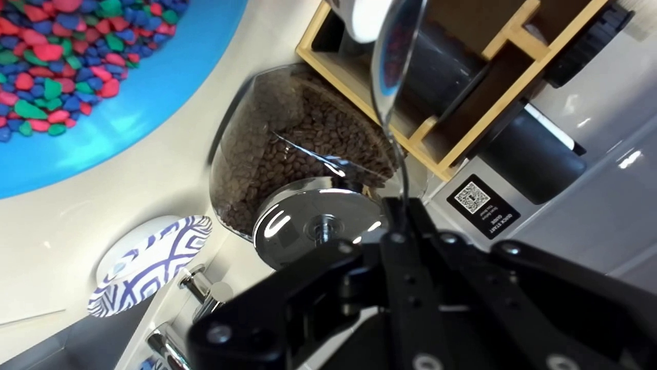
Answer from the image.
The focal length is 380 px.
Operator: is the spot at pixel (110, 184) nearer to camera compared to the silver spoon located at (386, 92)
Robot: no
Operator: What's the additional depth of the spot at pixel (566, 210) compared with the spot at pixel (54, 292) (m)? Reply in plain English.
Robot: The spot at pixel (566, 210) is more remote from the camera than the spot at pixel (54, 292) by 0.069 meters.
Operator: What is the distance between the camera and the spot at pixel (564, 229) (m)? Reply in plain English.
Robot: Seen from the camera, the spot at pixel (564, 229) lies at a depth of 0.443 meters.
